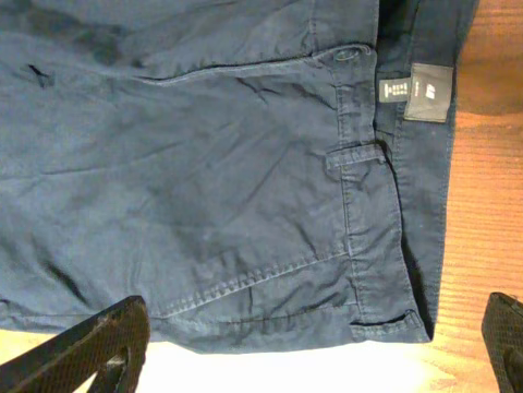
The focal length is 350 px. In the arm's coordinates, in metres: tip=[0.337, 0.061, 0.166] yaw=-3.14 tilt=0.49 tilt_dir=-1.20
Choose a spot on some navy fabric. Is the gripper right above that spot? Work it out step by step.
Navy fabric: at (201, 178)
Spot straight below the gripper: (358, 248)
Gap right in the picture ≈ -0.131 m
Gap up in the picture ≈ 0.054 m
Picture right, in the arm's axes = (cos(yaw), sin(yaw)) = (cos(-3.14), sin(-3.14)) = (-1.000, -0.002)
Picture up, in the arm's axes = (-sin(yaw), cos(yaw)) = (0.002, -1.000)
Move = gap right · picture right + gap up · picture up = -0.131 · (-1.000, -0.002) + 0.054 · (0.002, -1.000) = (0.131, -0.054) m
Goal = tip + move = (0.337, 0.061) + (0.131, -0.054) = (0.468, 0.007) m
Distance to move = √(0.131² + (-0.054)²) = 0.142 m
Lined up (within 0.02 m)? 0.142 ≥ 0.02, so no
